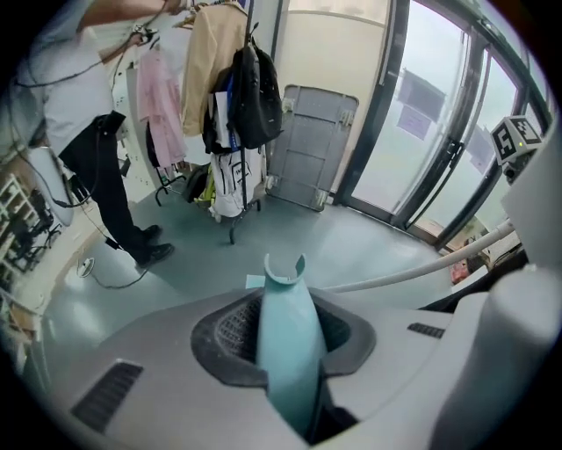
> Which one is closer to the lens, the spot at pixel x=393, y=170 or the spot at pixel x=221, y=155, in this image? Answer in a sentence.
When the spot at pixel x=393, y=170 and the spot at pixel x=221, y=155 are compared by distance to the camera, the closer is the spot at pixel x=221, y=155.
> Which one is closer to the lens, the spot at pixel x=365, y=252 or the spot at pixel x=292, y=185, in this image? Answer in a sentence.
When the spot at pixel x=365, y=252 and the spot at pixel x=292, y=185 are compared by distance to the camera, the closer is the spot at pixel x=365, y=252.
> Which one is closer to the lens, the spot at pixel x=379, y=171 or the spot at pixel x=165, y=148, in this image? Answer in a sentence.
When the spot at pixel x=379, y=171 and the spot at pixel x=165, y=148 are compared by distance to the camera, the closer is the spot at pixel x=165, y=148.
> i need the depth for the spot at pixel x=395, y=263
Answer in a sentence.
The spot at pixel x=395, y=263 is at a depth of 104.8 cm.
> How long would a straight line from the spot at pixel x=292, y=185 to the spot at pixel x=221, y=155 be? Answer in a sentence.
Taking depth into account, the spot at pixel x=292, y=185 and the spot at pixel x=221, y=155 are 85.2 cm apart.
